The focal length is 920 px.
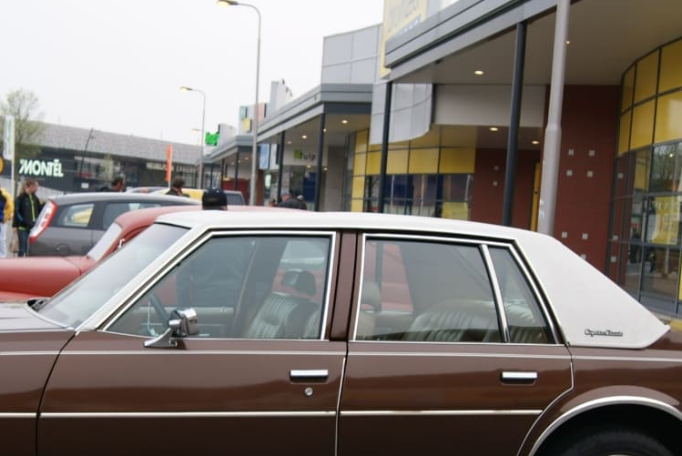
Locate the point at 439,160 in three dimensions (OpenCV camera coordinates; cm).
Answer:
(312, -217, 3023)

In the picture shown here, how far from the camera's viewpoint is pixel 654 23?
1540 cm

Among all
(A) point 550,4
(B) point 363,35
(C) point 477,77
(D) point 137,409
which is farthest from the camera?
(B) point 363,35

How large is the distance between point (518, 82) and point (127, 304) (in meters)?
11.7

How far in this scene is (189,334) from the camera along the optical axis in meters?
3.63

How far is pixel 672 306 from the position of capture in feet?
52.2

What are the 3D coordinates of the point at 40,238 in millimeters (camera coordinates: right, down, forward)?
(-3487, 125, 10324)

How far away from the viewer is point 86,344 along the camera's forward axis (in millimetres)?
3638

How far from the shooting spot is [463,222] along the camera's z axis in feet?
14.6

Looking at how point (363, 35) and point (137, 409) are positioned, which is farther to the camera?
point (363, 35)

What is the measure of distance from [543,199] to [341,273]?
24.4ft

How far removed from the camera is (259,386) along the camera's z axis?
3705mm

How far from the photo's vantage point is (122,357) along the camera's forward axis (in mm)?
3632

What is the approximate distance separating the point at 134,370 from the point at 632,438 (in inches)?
85.9

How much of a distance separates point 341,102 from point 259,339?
82.0 ft

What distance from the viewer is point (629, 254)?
18.2m

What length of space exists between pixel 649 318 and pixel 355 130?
31206mm

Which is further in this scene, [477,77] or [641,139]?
[477,77]

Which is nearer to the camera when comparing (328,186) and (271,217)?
(271,217)

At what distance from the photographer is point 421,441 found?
12.8ft

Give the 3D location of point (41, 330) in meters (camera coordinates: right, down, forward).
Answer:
(-1.26, 0.43, 3.74)

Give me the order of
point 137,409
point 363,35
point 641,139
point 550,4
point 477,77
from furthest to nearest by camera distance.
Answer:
point 363,35 > point 477,77 > point 641,139 > point 550,4 > point 137,409

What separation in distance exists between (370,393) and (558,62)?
807cm
